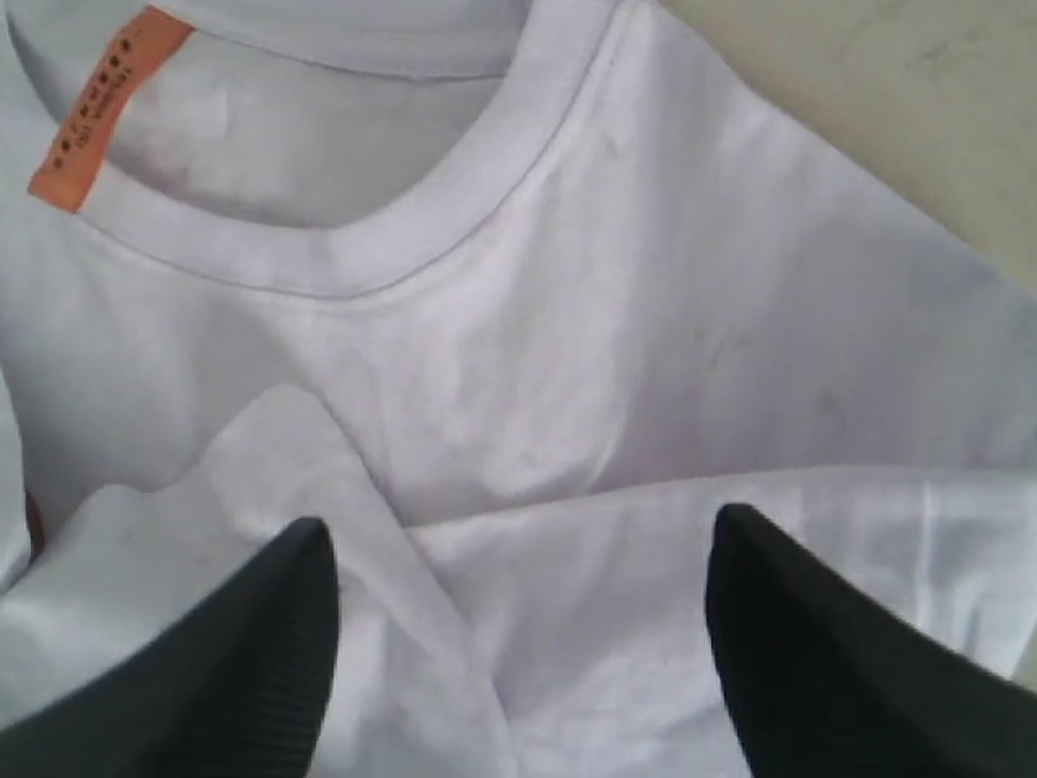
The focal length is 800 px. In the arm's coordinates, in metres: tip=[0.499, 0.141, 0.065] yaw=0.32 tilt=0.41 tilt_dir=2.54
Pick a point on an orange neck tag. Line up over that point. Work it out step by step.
Orange neck tag: pixel (135, 68)
Going straight down, the gripper lands at: (595, 491)
Error right in the picture ≈ -0.113 m
Error up in the picture ≈ 0.101 m
Picture right, in the arm's axes = (cos(yaw), sin(yaw)) = (cos(0.32), sin(0.32)) = (0.949, 0.315)
Picture up, in the arm's axes = (-sin(yaw), cos(yaw)) = (-0.315, 0.949)
Move = error right × picture right + error up × picture up = -0.113 × (0.949, 0.315) + 0.101 × (-0.315, 0.949) = (-0.139, 0.060) m
Target = tip + move = (0.499, 0.141) + (-0.139, 0.060) = (0.360, 0.201) m
Length of the move = √((-0.139)² + 0.060²) = 0.151 m
Lined up before the move (within 0.02 m)? 0.151 ≥ 0.02, so no
